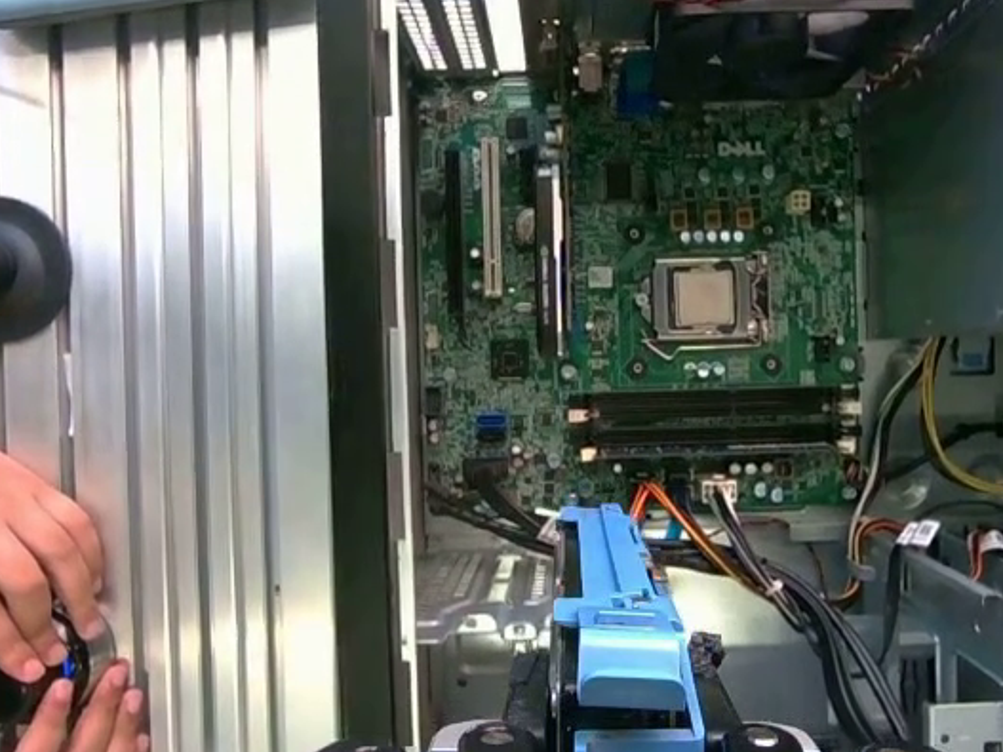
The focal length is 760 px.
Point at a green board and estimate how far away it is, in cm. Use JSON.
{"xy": [745, 189], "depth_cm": 42.0}
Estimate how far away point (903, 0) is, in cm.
27.7
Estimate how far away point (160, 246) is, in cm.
43.5
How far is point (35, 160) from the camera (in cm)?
43.5
